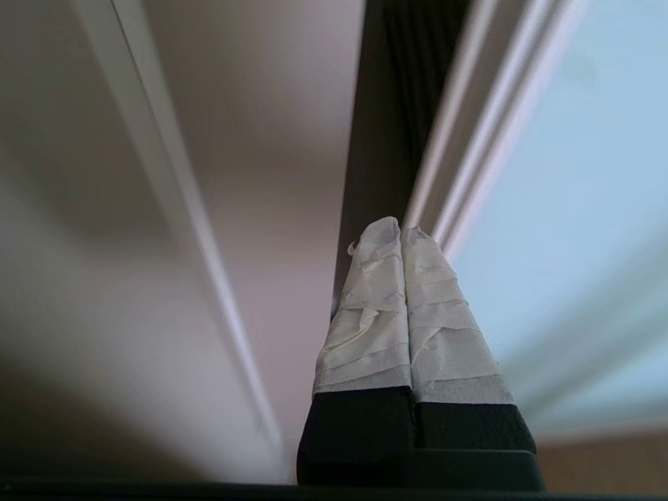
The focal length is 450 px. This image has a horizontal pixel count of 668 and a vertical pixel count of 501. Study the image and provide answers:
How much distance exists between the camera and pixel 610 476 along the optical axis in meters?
0.899

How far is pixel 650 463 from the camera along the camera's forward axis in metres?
0.923

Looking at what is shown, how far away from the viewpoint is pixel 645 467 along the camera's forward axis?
3.004 ft

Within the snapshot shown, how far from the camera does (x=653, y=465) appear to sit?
0.919 m
